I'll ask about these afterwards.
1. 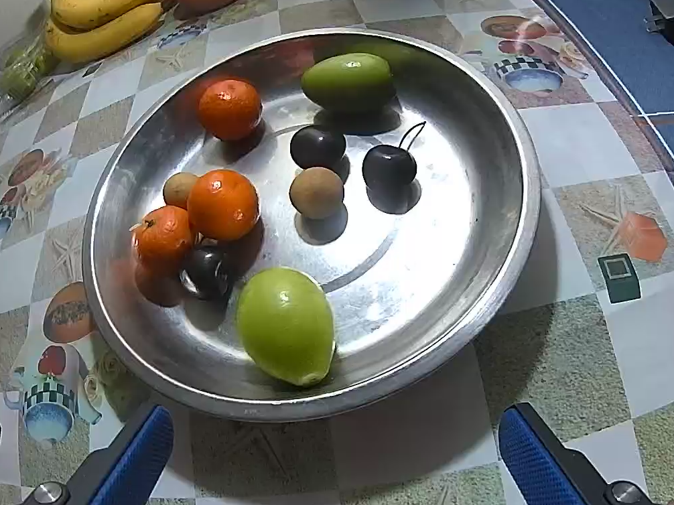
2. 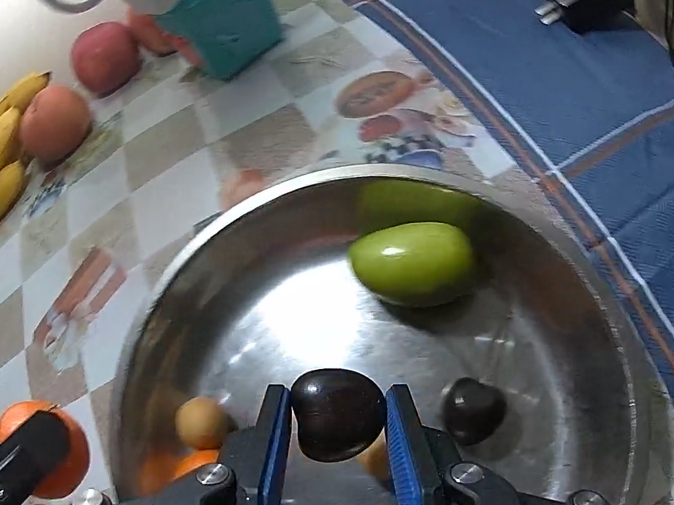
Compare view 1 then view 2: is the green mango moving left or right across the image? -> right
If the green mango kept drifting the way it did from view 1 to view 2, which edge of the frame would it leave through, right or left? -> right
